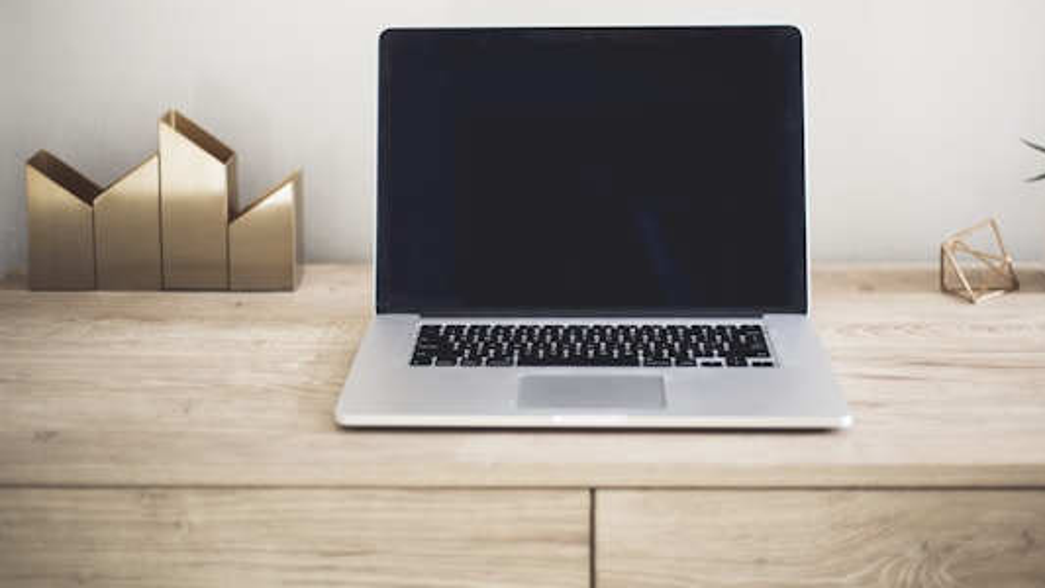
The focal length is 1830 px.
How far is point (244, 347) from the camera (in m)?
1.445
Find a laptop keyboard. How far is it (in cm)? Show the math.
Position in the image: (593, 343)
Endpoints: (416, 343), (769, 347)
Size in the image = sqrt((769 - 416)^2 + (347 - 343)^2) = 353 px
True size ≈ 27.4 cm
Depth = focal length * true size / size in the image = 1830 * 27.4 / 353 = 142.0 cm
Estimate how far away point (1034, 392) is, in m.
1.348
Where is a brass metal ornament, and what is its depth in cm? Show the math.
Position in the image: (161, 222)
Endpoints: (28, 220), (300, 224)
Size in the image = sqrt((300 - 28)^2 + (224 - 220)^2) = 272 px
True size ≈ 23.4 cm
Depth = focal length * true size / size in the image = 1830 * 23.4 / 272 = 157.4 cm
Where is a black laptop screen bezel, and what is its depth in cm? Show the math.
Position in the image: (434, 147)
Endpoints: (379, 159), (802, 151)
Size in the image = sqrt((802 - 379)^2 + (159 - 151)^2) = 423 px
True size ≈ 34.6 cm
Depth = focal length * true size / size in the image = 1830 * 34.6 / 423 = 149.7 cm
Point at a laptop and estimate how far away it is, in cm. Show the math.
Position in the image: (591, 234)
Endpoints: (375, 230), (806, 238)
Size in the image = sqrt((806 - 375)^2 + (238 - 230)^2) = 431 px
True size ≈ 35.2 cm
Depth = focal length * true size / size in the image = 1830 * 35.2 / 431 = 149.5 cm
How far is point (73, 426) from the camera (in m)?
1.307
